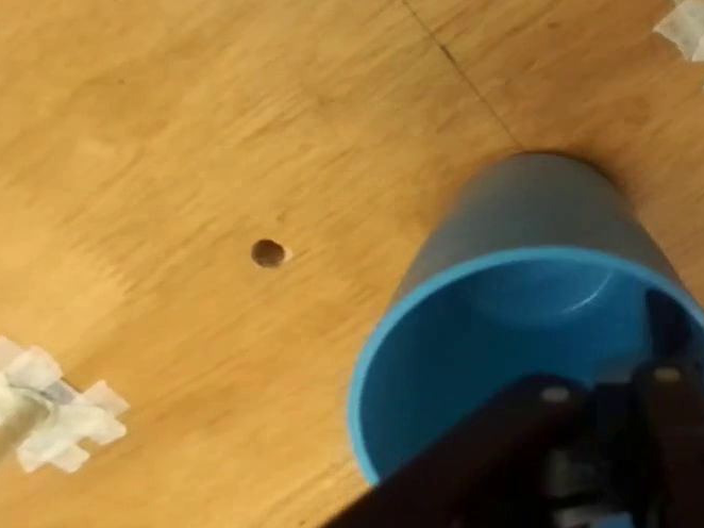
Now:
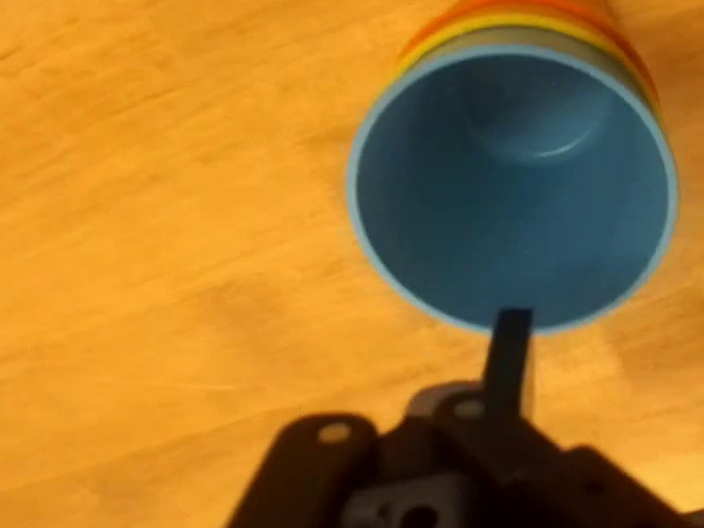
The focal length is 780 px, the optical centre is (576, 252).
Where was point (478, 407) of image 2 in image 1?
on the gripper
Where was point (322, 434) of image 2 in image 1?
on the gripper
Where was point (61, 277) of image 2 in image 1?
out of view
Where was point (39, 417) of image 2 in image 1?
out of view
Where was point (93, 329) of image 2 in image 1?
out of view
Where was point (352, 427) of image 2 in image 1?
on the gripper
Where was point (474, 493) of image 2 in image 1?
on the gripper
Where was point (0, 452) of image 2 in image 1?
out of view
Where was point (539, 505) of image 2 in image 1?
on the gripper
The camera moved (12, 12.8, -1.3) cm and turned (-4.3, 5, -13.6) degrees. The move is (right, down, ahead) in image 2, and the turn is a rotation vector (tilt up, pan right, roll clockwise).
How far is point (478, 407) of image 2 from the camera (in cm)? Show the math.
Match in image 1: it moves with the camera, so can't triangulate
Depth ≈ 11.8 cm
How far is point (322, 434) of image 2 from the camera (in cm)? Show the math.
Match in image 1: it moves with the camera, so can't triangulate
Depth ≈ 10.8 cm
